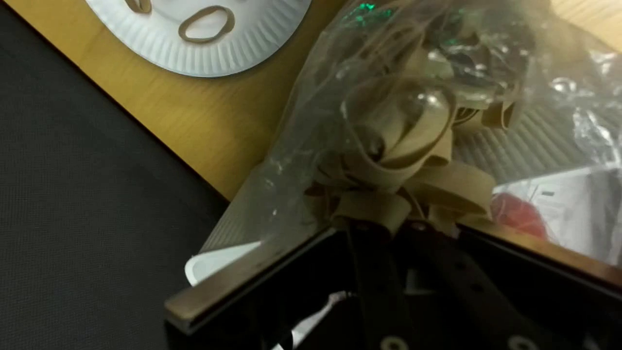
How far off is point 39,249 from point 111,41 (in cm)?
21.2

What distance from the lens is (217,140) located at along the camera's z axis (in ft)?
1.321

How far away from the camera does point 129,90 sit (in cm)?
38.9

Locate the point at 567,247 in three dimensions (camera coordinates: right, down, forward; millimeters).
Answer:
(285, 79, 395)

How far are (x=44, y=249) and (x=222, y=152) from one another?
0.623ft

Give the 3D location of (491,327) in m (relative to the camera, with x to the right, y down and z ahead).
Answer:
(0.037, 0.031, 0.073)

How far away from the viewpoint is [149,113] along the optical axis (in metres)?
0.400

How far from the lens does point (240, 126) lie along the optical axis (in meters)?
0.388

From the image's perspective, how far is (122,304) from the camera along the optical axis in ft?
1.169

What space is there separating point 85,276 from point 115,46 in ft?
0.755

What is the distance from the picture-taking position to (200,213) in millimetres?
455

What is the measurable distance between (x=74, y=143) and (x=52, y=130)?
2.3cm

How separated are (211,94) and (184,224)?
6.55 inches

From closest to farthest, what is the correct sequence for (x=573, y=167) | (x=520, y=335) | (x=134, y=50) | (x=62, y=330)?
(x=520, y=335)
(x=573, y=167)
(x=62, y=330)
(x=134, y=50)

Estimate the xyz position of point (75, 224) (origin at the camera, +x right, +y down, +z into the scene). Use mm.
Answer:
(-234, 48, 355)

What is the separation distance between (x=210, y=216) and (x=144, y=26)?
23.1cm

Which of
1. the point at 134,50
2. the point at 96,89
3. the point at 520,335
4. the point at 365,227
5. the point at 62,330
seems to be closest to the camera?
the point at 520,335

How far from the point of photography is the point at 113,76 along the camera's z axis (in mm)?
383

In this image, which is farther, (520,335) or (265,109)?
(265,109)

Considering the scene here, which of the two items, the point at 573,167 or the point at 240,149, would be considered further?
the point at 240,149

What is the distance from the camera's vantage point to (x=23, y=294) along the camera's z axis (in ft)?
1.003

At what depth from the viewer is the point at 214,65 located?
1.129 ft
